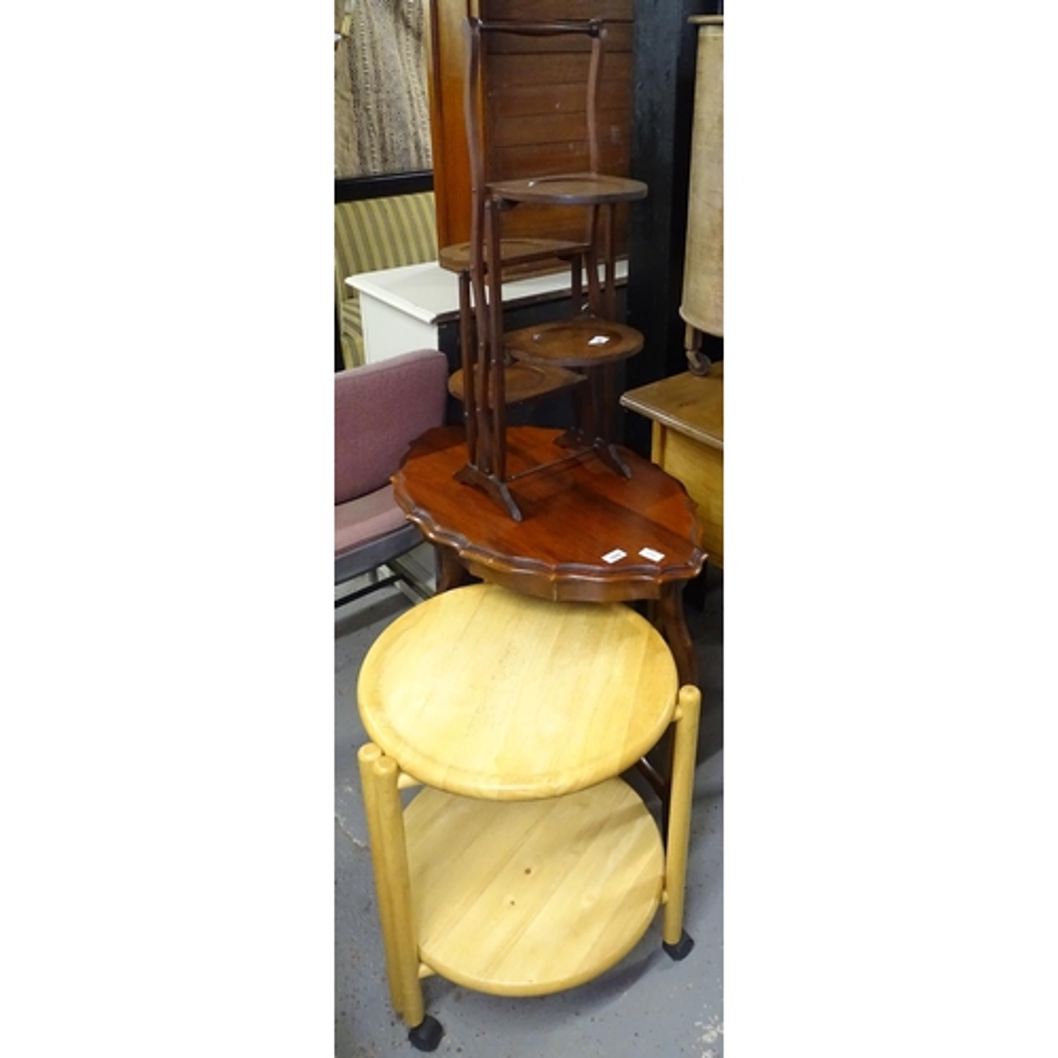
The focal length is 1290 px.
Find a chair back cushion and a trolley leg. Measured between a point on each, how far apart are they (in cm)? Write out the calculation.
Chair back cushion: pixel (384, 417), depth ≈ 294.5 cm
Trolley leg: pixel (392, 883), depth ≈ 205.1 cm
Gap in the image plane ≈ 82.5 cm
Depth gap = 294.5 − 205.1 = 89.4 cm
Total distance = √(gap in the image plane² + depth gap²) = √(82.5² + 89.4²) = 121.6 cm
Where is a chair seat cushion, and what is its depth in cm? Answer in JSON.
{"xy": [367, 519], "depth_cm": 290.8}
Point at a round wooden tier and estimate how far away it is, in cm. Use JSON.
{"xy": [515, 695], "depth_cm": 213.9}
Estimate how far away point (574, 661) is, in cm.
222.5
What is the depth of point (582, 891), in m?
2.259
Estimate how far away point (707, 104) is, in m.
2.548
